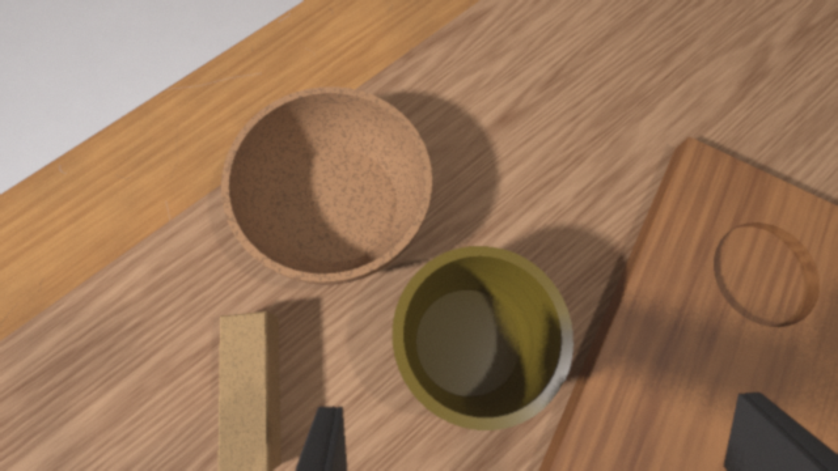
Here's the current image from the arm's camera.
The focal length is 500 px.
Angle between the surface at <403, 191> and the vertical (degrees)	39
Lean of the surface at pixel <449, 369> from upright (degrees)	90
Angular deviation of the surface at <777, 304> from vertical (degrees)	90
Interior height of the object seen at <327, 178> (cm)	3
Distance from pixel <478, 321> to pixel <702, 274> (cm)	10
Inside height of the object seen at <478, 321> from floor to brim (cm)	4
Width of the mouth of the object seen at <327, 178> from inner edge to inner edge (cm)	8
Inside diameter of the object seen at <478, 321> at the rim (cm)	6
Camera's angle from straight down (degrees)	16
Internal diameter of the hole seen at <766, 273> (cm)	5
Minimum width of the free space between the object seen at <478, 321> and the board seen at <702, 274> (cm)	2
